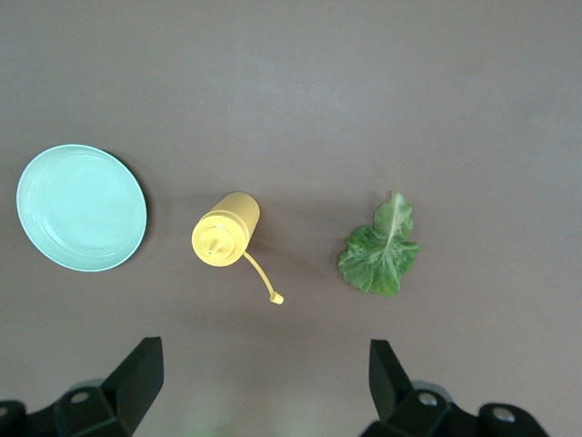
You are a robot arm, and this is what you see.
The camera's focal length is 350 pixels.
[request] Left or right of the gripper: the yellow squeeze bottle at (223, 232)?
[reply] left
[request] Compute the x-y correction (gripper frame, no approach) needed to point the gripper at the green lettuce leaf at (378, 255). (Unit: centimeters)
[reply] right: 14.9, then down: 4.1
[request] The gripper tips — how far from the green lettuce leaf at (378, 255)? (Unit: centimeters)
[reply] 41.6
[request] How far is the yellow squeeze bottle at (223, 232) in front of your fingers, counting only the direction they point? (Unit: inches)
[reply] 9.1
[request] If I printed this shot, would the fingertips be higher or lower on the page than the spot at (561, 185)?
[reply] lower
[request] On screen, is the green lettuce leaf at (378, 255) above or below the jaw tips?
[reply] above
